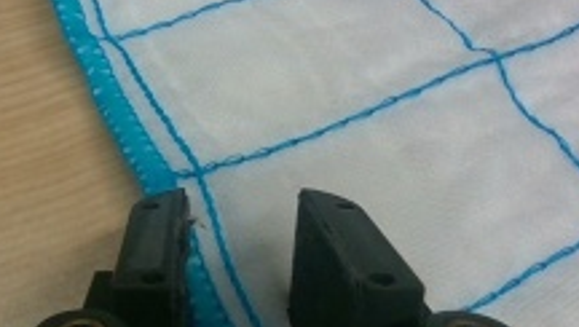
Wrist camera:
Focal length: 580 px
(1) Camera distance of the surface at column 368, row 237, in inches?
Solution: 3.3 inches
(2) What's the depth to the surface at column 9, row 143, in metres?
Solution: 0.120 metres
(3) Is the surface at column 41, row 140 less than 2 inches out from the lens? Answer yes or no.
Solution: No
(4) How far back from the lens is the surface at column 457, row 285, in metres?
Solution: 0.120 metres
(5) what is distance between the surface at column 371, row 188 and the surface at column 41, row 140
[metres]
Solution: 0.073 metres
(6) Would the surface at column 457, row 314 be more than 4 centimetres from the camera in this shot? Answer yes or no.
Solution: Yes
